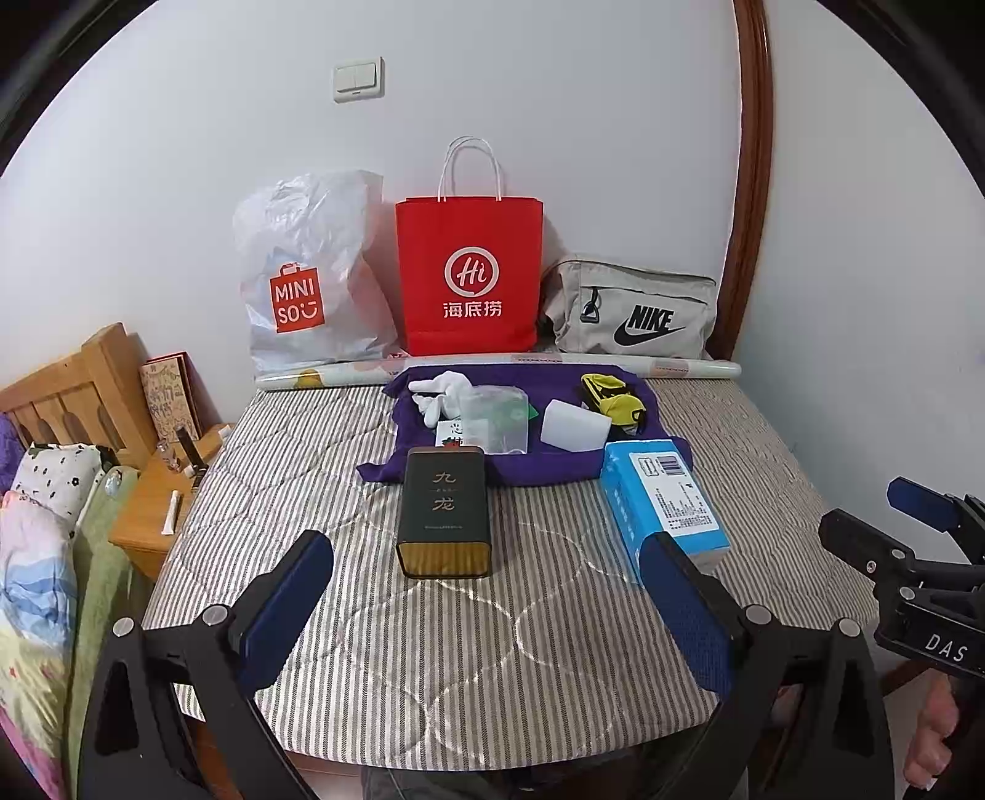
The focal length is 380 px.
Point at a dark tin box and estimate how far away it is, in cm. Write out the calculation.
Pixel: (445, 511)
Opposite edges: (400, 513), (489, 510)
Size in the image = √((489 − 400)² + (513 − 510)²) = 89 px
Actual size ≈ 7.8 cm
Distance = focal length × actual size ÷ size in the image = 380 × 7.8 ÷ 89 = 33.3 cm
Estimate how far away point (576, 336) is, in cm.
62.6
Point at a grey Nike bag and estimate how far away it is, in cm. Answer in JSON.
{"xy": [635, 314], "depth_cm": 59.6}
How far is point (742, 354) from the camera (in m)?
0.74
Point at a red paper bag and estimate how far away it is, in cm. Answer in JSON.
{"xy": [471, 277], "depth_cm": 56.6}
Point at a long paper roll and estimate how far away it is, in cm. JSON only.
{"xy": [678, 368], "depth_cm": 61.1}
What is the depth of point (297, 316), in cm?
50.4
